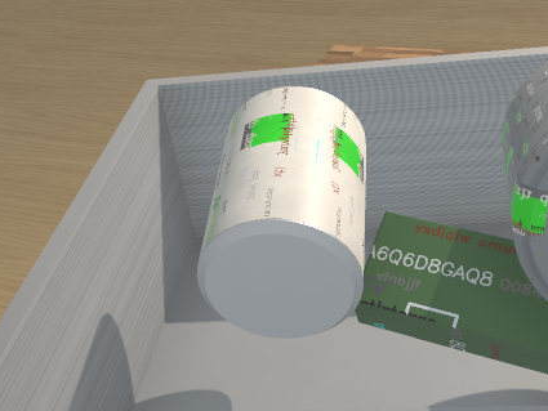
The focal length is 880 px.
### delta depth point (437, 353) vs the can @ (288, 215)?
0.112 metres

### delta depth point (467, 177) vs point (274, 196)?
0.183 metres

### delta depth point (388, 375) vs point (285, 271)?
0.093 metres

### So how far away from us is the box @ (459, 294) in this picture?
0.392 metres

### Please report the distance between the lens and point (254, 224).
0.366 metres

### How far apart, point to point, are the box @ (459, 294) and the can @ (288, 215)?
0.090 metres

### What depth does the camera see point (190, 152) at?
0.579 metres

